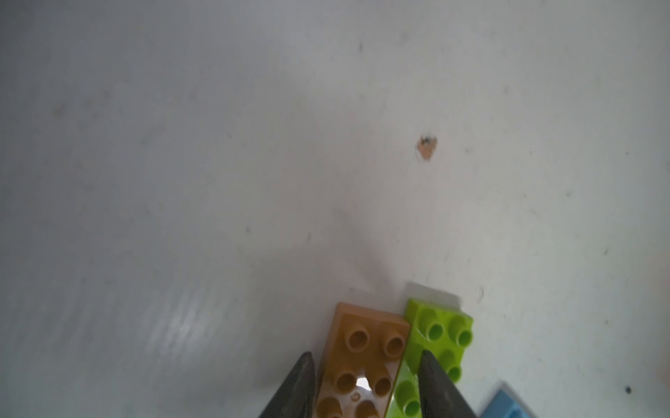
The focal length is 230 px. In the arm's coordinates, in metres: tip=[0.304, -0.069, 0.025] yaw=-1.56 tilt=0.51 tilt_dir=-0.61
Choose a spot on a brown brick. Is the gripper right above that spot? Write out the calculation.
Brown brick: at (362, 347)
Going straight down, the gripper lands at: (352, 354)
Gap right in the image: about 0.004 m
Gap up in the image: about 0.003 m
Image right, in the arm's axes = (cos(yaw), sin(yaw)) = (cos(-1.56), sin(-1.56)) = (0.011, -1.000)
Image up, in the arm's axes = (-sin(yaw), cos(yaw)) = (1.000, 0.011)
Move = gap right * image right + gap up * image up = 0.004 * (0.011, -1.000) + 0.003 * (1.000, 0.011) = (0.003, -0.004) m
Goal = tip + move = (0.304, -0.069) + (0.003, -0.004) = (0.307, -0.073) m
Distance to move = sqrt(0.003^2 + (-0.004)^2) = 0.005 m
Lined up (within 0.02 m)? 0.005 < 0.02, so yes
